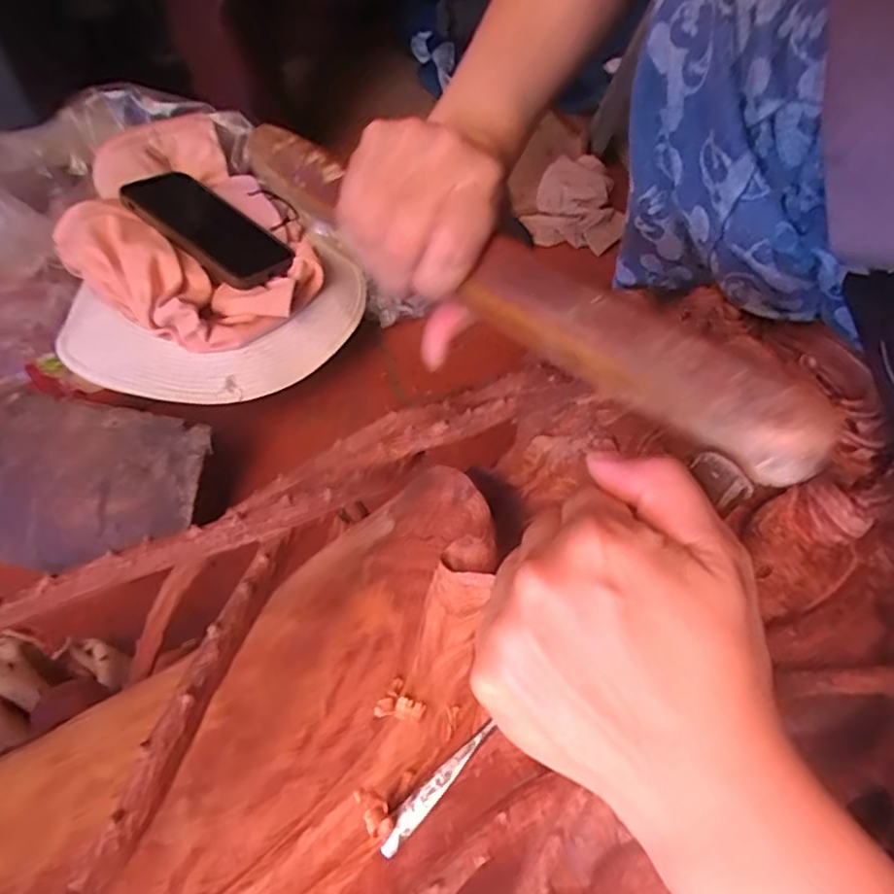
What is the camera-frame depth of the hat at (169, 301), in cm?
60.3
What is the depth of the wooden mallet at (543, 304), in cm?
26.1
